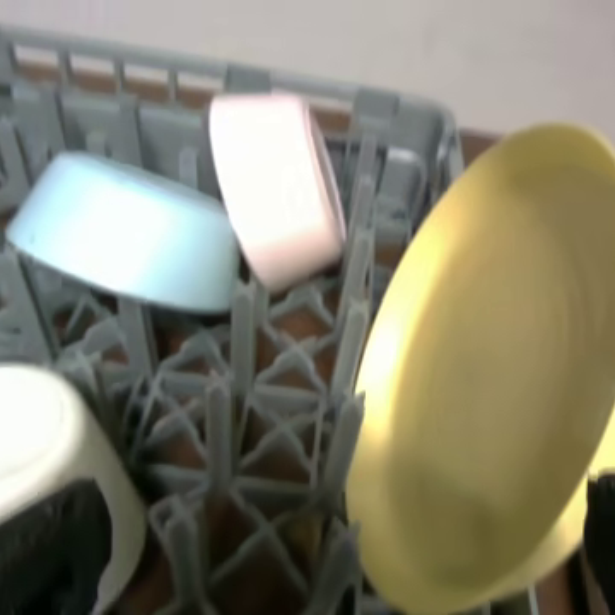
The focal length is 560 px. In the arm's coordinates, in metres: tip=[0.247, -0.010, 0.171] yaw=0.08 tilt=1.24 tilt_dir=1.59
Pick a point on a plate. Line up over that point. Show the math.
Plate: pixel (509, 357)
Where the gripper would land: below the picture
Gap right in the picture ≈ 0.079 m
Gap up in the picture ≈ 0.098 m
Picture right, in the arm's axes = (cos(yaw), sin(yaw)) = (cos(0.08), sin(0.08)) = (0.997, 0.080)
Picture up, in the arm's axes = (-sin(yaw), cos(yaw)) = (-0.080, 0.997)
Move = gap right × picture right + gap up × picture up = 0.079 × (0.997, 0.080) + 0.098 × (-0.080, 0.997) = (0.071, 0.104) m
Target = tip + move = (0.247, -0.010) + (0.071, 0.104) = (0.318, 0.094) m
Distance to move = √(0.071² + 0.104²) = 0.126 m
Lined up to begin with (within 0.02 m)? 0.126 ≥ 0.02, so no
